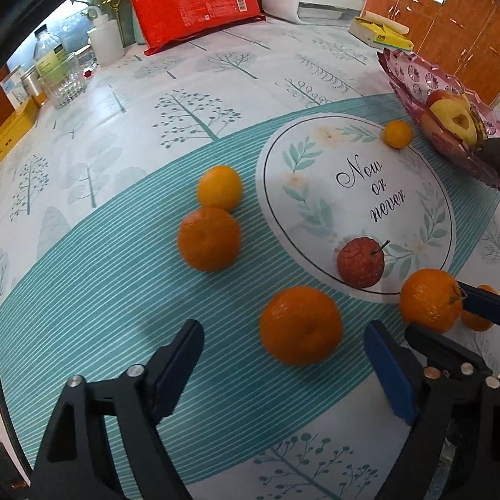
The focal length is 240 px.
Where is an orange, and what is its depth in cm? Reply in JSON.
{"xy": [300, 325], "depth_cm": 11.5}
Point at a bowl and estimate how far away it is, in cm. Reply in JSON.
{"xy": [413, 79], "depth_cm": 23.5}
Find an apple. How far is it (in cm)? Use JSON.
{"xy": [360, 262], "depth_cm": 14.1}
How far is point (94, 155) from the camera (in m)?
0.17
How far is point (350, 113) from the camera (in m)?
0.23
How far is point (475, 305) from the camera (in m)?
0.12
